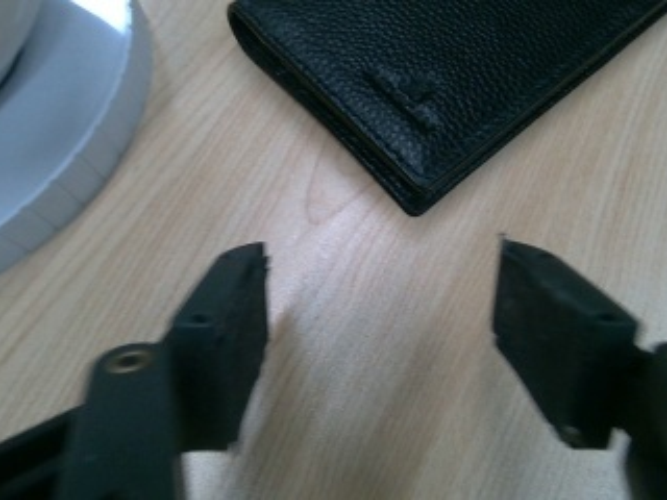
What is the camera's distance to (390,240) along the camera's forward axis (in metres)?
0.143

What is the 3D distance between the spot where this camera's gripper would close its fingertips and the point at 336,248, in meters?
0.036

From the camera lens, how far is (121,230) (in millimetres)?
172

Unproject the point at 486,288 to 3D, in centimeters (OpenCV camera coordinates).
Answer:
(4.4, 1.1, 12.9)

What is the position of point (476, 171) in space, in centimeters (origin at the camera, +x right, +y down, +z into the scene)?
(4.5, -2.5, 14.2)

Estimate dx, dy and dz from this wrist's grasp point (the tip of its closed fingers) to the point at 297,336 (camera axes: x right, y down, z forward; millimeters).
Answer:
(-22, 19, 28)

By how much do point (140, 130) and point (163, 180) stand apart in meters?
0.029

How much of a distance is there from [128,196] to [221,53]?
7.2 centimetres

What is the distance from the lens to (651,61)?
0.137m

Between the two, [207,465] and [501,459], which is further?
[207,465]

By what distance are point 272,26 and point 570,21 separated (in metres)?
0.101

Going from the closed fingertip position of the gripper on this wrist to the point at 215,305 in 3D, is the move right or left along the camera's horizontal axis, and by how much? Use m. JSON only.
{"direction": "left", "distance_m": 0.030}

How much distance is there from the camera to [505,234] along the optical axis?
13.3 centimetres

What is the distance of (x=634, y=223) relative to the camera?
0.405 ft

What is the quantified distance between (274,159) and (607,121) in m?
0.109

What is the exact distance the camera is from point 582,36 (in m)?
0.135

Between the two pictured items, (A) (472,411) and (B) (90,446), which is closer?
(B) (90,446)

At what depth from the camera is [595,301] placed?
0.072 metres

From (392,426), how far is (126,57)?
0.165 metres

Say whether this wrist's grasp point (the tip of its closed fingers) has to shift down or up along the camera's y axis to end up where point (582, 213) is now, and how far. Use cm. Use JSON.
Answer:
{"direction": "up", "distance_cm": 1.8}

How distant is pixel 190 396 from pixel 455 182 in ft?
0.328

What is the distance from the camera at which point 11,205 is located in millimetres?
168

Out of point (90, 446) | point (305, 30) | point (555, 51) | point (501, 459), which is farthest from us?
point (305, 30)

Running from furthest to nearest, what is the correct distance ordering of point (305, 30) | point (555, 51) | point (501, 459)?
point (305, 30) → point (555, 51) → point (501, 459)

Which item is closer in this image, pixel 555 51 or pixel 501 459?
pixel 501 459

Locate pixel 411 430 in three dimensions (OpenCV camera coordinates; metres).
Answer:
(0.021, 0.049, 0.123)

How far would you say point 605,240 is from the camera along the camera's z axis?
12.4 cm
